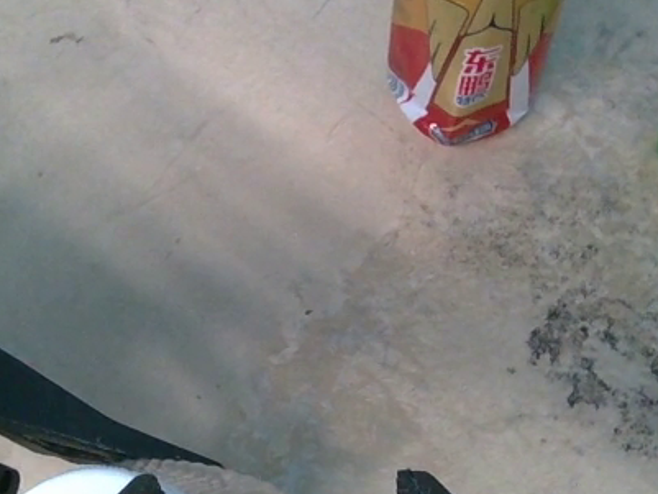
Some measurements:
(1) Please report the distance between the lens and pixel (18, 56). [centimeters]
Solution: around 39.3 cm
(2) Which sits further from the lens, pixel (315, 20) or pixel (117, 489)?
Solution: pixel (315, 20)
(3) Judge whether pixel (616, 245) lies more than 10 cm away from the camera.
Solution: yep
